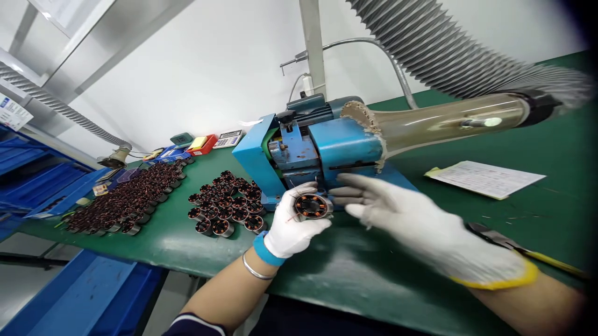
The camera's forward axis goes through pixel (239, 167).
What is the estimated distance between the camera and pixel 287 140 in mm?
301

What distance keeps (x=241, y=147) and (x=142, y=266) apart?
59.6 centimetres

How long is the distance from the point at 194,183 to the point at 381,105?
942mm

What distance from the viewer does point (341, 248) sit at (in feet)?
1.135

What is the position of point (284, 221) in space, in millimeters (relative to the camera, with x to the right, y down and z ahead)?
(66, 105, 217)

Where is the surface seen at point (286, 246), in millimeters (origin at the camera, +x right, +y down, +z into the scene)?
(65, 145, 203)

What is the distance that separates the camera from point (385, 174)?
0.280m

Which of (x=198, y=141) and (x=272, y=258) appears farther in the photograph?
(x=198, y=141)

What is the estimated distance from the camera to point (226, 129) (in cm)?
95.2

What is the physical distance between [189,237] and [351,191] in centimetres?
42.5

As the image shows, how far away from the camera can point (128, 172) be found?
1.002m

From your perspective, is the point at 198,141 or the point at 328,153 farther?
the point at 198,141

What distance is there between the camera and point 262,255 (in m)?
0.221

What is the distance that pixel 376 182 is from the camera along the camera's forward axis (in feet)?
0.649

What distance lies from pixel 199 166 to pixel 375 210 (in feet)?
2.496

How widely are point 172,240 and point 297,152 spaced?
0.468 meters

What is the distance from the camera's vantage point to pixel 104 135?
983mm

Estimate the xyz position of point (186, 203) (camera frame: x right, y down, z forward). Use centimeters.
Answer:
(-21.0, 18.9, 58.2)

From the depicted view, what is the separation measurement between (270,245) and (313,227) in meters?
0.078

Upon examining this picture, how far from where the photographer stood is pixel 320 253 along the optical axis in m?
0.355
